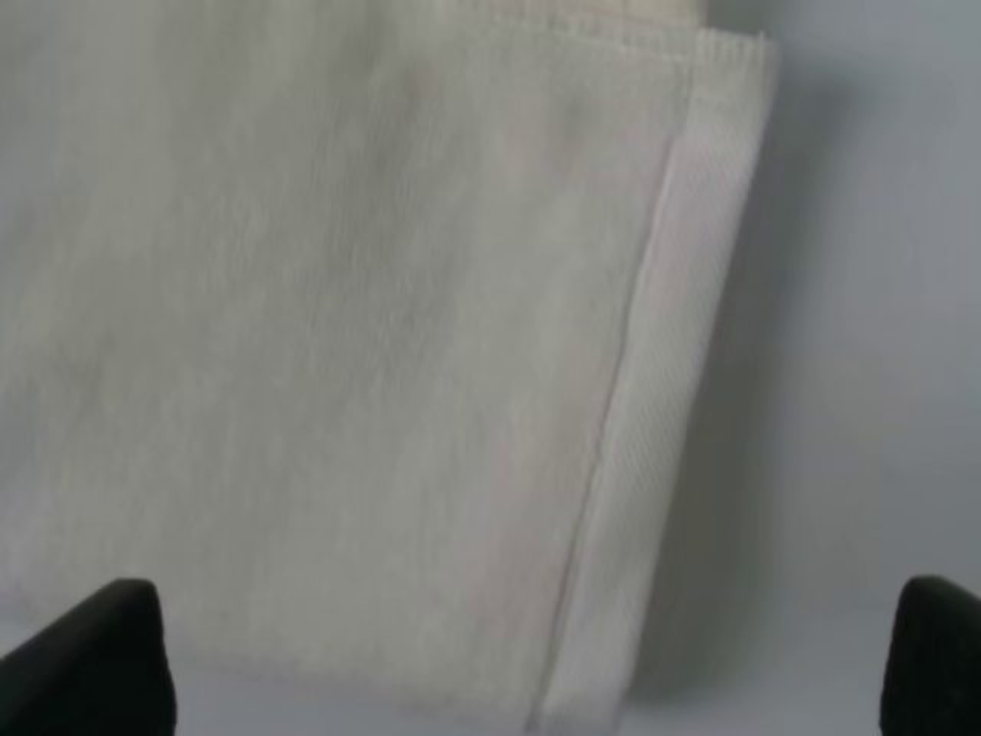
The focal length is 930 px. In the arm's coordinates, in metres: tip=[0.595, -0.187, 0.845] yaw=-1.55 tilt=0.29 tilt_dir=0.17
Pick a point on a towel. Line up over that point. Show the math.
Towel: pixel (337, 338)
Going straight down, the gripper lands at: (508, 442)
Offset right in the image: about -0.041 m
Offset up in the image: about 0.026 m
Image right, in the arm's axes = (cos(yaw), sin(yaw)) = (cos(-1.55), sin(-1.55)) = (0.021, -1.000)
Image up, in the arm's axes = (-sin(yaw), cos(yaw)) = (1.000, 0.021)
Move = offset right * image right + offset up * image up = -0.041 * (0.021, -1.000) + 0.026 * (1.000, 0.021) = (0.025, 0.042) m
Target = tip + move = (0.595, -0.187) + (0.025, 0.042) = (0.620, -0.145) m
Length of the move = sqrt(0.025^2 + 0.042^2) = 0.049 m
Lined up already (within 0.02 m)? 0.049 >= 0.02, so no
